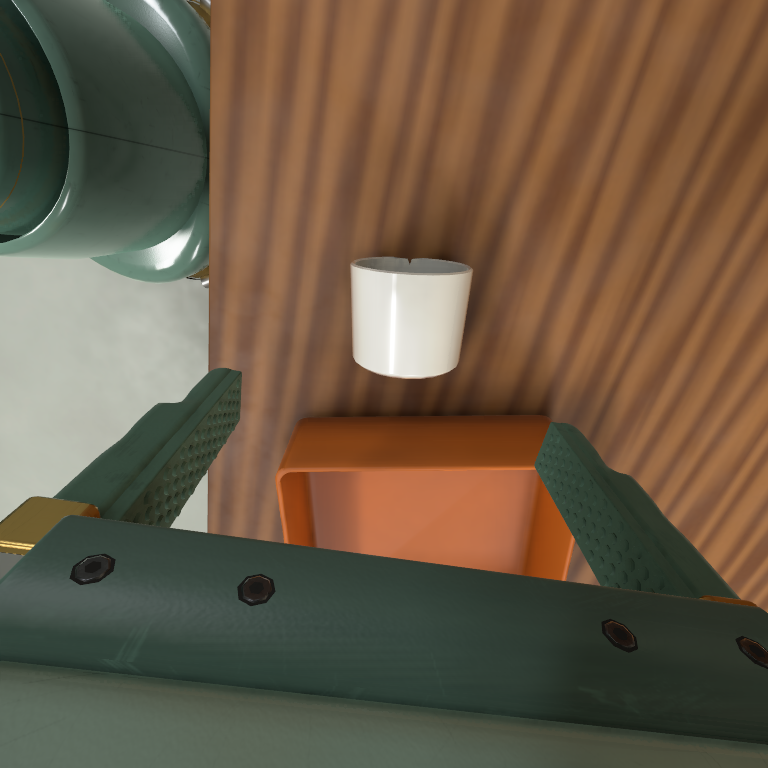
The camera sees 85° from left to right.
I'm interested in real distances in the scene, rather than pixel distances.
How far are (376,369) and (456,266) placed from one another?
0.084 metres

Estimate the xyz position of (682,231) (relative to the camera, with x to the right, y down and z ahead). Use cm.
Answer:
(19.3, -9.8, 26.9)

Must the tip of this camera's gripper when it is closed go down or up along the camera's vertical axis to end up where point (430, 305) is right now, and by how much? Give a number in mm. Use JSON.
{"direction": "up", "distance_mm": 55}

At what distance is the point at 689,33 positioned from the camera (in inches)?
8.96

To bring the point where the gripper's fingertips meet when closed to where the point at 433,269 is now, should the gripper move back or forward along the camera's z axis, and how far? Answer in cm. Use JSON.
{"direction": "forward", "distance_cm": 12.2}

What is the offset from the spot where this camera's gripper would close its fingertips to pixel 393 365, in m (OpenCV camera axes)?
(0.001, -0.024, 0.084)

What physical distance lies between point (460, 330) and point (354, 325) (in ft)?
0.205

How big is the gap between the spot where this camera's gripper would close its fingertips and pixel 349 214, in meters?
0.168

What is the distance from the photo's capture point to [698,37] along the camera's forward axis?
0.228 m

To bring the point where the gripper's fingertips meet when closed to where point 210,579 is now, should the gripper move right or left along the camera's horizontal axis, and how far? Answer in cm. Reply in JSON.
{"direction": "left", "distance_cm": 2.7}

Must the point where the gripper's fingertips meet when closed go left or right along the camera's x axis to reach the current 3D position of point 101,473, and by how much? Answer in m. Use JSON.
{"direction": "left", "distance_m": 0.063}

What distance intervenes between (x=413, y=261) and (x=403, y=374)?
0.283 ft

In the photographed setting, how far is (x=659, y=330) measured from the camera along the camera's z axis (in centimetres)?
29.6

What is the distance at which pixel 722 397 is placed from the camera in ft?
1.043

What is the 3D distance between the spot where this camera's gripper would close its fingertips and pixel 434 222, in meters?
0.166

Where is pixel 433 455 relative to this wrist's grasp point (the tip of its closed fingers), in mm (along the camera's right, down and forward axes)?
(28, 33, 119)

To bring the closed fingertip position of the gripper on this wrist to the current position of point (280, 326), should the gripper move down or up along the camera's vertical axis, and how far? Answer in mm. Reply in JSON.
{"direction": "up", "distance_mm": 54}

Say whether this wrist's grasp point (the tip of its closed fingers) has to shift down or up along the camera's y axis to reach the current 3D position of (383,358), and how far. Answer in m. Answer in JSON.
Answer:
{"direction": "up", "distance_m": 0.028}

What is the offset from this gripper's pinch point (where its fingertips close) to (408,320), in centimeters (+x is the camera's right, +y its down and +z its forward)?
(0.9, -4.7, 7.1)

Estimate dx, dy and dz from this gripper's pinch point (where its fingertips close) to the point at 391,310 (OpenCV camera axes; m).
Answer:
(0.000, -0.053, 0.071)
